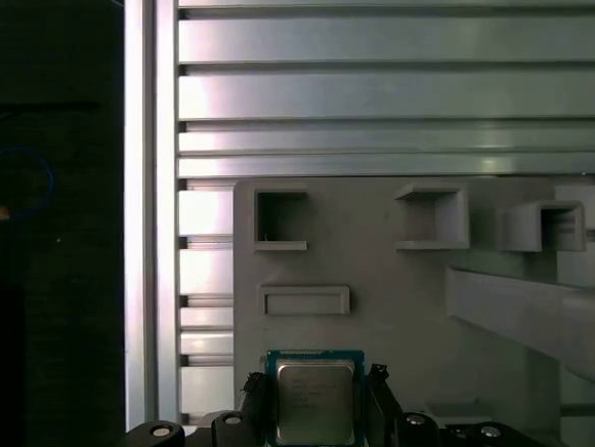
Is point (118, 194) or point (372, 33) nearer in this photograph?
point (372, 33)

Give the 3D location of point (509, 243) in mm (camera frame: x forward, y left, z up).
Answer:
(260, -136, -13)

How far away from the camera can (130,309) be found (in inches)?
10.77

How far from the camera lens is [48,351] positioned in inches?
43.18

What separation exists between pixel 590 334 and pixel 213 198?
21.9cm

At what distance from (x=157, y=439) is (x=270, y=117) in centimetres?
22.3

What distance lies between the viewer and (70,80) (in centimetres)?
114.3

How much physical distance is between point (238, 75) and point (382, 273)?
0.554 ft

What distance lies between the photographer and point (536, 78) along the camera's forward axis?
28.7 cm

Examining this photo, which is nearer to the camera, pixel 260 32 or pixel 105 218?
pixel 260 32

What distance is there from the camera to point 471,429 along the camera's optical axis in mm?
110

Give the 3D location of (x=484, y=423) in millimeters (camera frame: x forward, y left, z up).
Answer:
(111, -52, -56)

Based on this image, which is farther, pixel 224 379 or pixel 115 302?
pixel 115 302

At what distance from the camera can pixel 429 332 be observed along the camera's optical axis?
27.0 centimetres

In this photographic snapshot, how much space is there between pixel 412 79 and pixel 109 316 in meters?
1.08

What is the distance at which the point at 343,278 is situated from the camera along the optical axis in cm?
27.0

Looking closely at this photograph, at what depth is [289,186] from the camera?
239 mm

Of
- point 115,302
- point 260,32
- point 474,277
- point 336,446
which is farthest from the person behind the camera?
point 115,302

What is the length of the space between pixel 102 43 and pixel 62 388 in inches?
38.32

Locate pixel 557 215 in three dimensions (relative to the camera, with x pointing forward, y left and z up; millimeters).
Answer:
(250, -160, 5)

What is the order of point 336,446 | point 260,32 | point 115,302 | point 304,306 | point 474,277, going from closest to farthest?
1. point 336,446
2. point 474,277
3. point 304,306
4. point 260,32
5. point 115,302

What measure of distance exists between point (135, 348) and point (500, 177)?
275 mm

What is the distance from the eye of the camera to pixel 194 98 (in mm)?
282
